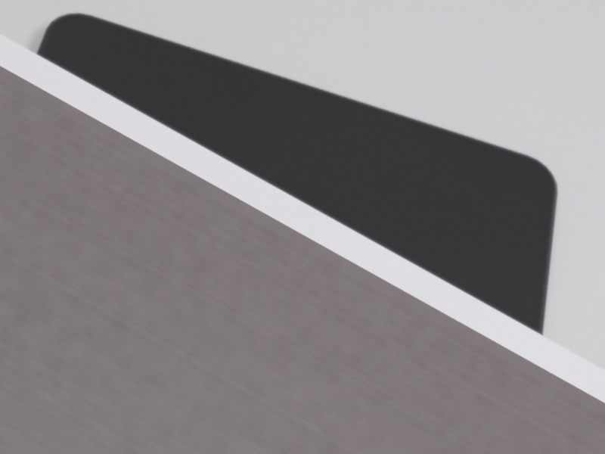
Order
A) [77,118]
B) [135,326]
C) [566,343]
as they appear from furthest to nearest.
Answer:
[566,343], [135,326], [77,118]

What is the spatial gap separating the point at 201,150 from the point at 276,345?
0.038m

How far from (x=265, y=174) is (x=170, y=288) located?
193 mm

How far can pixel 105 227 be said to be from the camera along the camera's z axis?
0.273 meters

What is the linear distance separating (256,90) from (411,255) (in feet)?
0.224

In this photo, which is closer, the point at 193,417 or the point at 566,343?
the point at 193,417

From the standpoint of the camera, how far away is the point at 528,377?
25.3cm

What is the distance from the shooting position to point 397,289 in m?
0.252

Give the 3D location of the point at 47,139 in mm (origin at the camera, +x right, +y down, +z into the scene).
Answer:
(-41, -14, 264)

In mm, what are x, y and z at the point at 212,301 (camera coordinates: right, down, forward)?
(-15, 12, 275)

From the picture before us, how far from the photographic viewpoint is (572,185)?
50.9cm

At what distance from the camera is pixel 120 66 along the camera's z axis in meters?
0.478

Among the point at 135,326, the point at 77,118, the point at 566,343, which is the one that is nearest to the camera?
the point at 77,118

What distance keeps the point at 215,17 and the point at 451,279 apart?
11.4 centimetres

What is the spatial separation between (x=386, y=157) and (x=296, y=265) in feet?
0.750

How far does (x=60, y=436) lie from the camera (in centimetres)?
32.7

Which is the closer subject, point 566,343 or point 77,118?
point 77,118

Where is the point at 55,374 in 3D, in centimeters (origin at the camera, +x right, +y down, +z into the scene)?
(-4.6, 2.8, 31.2)

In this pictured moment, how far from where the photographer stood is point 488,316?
253 millimetres

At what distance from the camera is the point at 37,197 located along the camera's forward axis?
10.86 inches

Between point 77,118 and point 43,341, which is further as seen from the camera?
point 43,341

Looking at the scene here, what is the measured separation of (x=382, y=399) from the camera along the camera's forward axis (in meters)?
0.273

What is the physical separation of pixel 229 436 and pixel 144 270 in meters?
0.041
